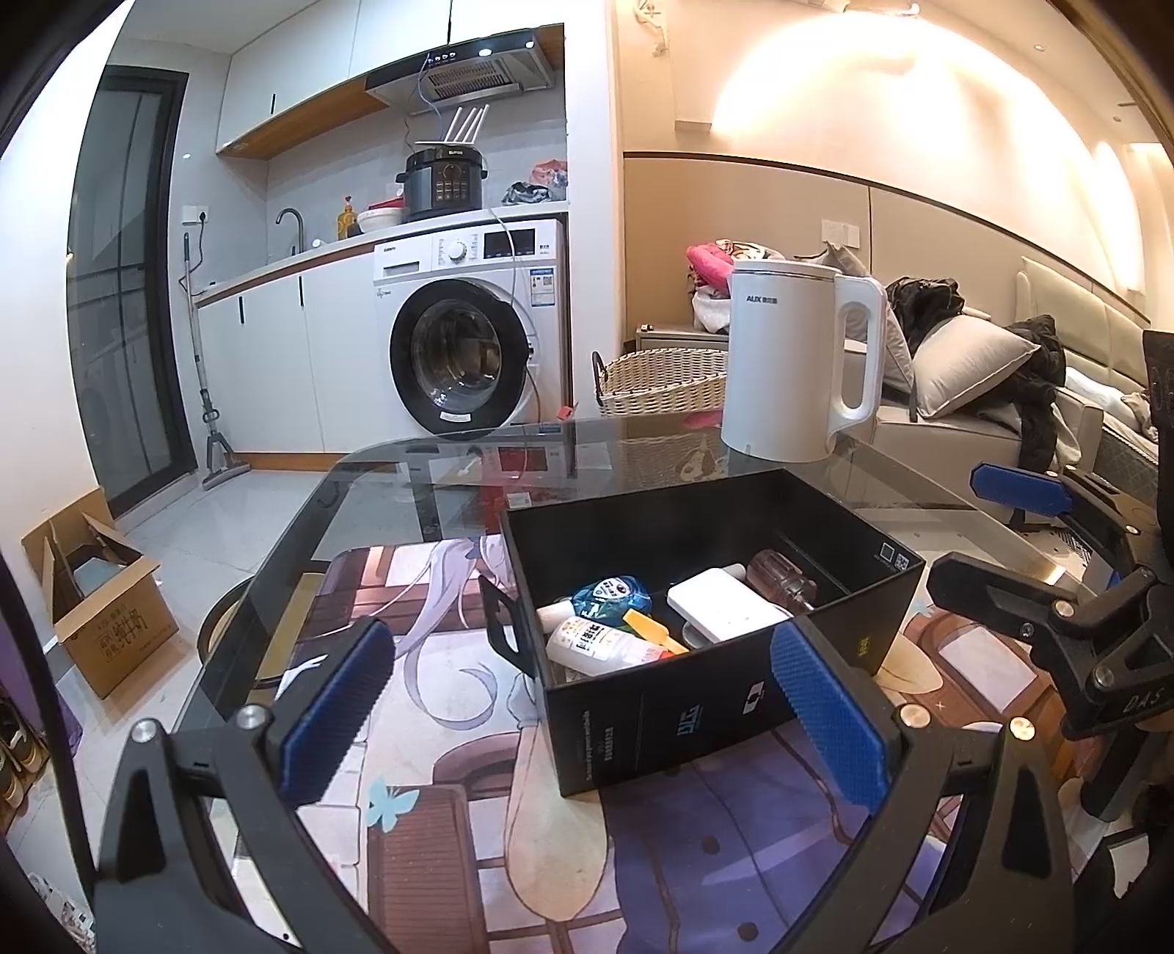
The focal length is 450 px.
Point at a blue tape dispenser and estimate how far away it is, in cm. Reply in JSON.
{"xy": [613, 593], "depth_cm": 21.7}
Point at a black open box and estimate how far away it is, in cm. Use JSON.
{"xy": [844, 529], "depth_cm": 21.3}
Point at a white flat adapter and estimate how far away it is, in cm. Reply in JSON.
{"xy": [723, 606], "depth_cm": 21.4}
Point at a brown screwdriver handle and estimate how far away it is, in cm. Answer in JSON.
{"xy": [786, 580], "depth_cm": 23.7}
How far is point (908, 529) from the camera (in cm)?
33.6
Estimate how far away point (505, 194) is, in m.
1.241
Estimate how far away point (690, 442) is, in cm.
55.4
